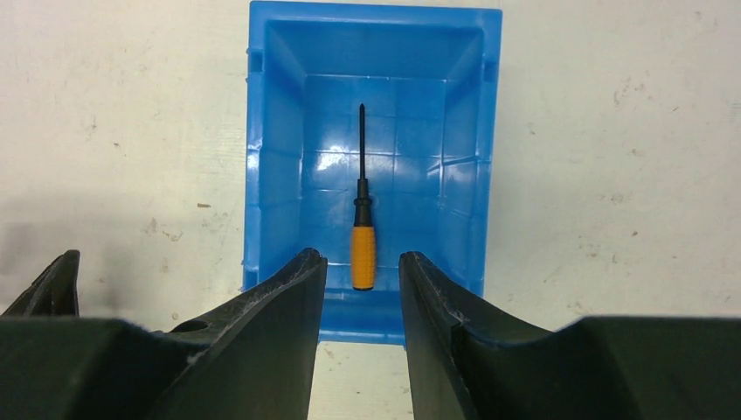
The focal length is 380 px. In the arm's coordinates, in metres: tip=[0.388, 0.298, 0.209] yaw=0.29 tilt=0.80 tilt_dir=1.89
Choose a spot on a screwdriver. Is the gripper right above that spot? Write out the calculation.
Screwdriver: at (363, 234)
Where the gripper would land: (370, 215)
Gap right in the image ≈ -0.006 m
Gap up in the image ≈ -0.015 m
Image right, in the arm's axes = (cos(yaw), sin(yaw)) = (cos(0.29), sin(0.29)) = (0.958, 0.286)
Image up, in the arm's axes = (-sin(yaw), cos(yaw)) = (-0.286, 0.958)
Move = gap right × image right + gap up × image up = -0.006 × (0.958, 0.286) + (-0.015) × (-0.286, 0.958) = (-0.001, -0.016) m
Target = tip + move = (0.388, 0.298) + (-0.001, -0.016) = (0.387, 0.282) m
Distance to move = √((-0.001)² + (-0.016)²) = 0.016 m
Lined up (within 0.02 m)? 0.016 < 0.02, so yes
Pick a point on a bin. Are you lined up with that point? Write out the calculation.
Bin: at (405, 60)
Where the gripper would land: (370, 215)
Gap right in the image ≈ 0.027 m
Gap up in the image ≈ 0.121 m
Image right, in the arm's axes = (cos(yaw), sin(yaw)) = (cos(0.29), sin(0.29)) = (0.958, 0.286)
Image up, in the arm's axes = (-sin(yaw), cos(yaw)) = (-0.286, 0.958)
Move = gap right × image right + gap up × image up = 0.027 × (0.958, 0.286) + 0.121 × (-0.286, 0.958) = (-0.009, 0.124) m
Target = tip + move = (0.388, 0.298) + (-0.009, 0.124) = (0.379, 0.422) m
Distance to move = √((-0.009)² + 0.124²) = 0.124 m
Lined up (within 0.02 m)? 0.124 ≥ 0.02, so no
